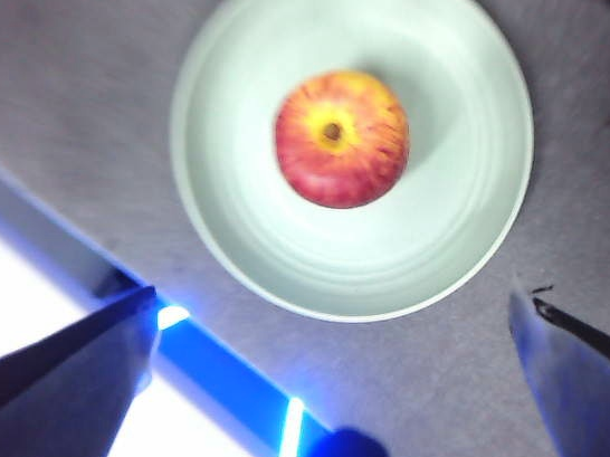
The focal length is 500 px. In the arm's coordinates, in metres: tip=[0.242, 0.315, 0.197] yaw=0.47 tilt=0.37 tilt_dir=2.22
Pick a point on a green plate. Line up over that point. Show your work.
Green plate: at (379, 15)
Going straight down, the gripper lands at: (356, 244)
Error right in the image ~ 0.010 m
Error up in the image ~ 0.133 m
Image right, in the arm's axes = (cos(yaw), sin(yaw)) = (cos(0.47), sin(0.47)) = (0.892, 0.453)
Image up, in the arm's axes = (-sin(yaw), cos(yaw)) = (-0.453, 0.892)
Move = error right * image right + error up * image up = 0.010 * (0.892, 0.453) + 0.133 * (-0.453, 0.892) = (-0.051, 0.123) m
New position = tip + move = (0.242, 0.315) + (-0.051, 0.123) = (0.191, 0.438) m
Length of the move = sqrt((-0.051)**2 + 0.123**2) = 0.133 m
Lined up to begin with (within 0.02 m)? 0.133 >= 0.02, so no
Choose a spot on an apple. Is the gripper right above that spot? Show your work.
Apple: at (342, 122)
Going straight down, the gripper lands at: (356, 244)
Error right in the image ~ -0.006 m
Error up in the image ~ 0.064 m
Image right, in the arm's axes = (cos(yaw), sin(yaw)) = (cos(0.47), sin(0.47)) = (0.892, 0.453)
Image up, in the arm's axes = (-sin(yaw), cos(yaw)) = (-0.453, 0.892)
Move = error right * image right + error up * image up = -0.006 * (0.892, 0.453) + 0.064 * (-0.453, 0.892) = (-0.034, 0.054) m
New position = tip + move = (0.242, 0.315) + (-0.034, 0.054) = (0.208, 0.369) m
Length of the move = sqrt((-0.034)**2 + 0.054**2) = 0.064 m
Lined up (within 0.02 m)? 0.064 >= 0.02, so no
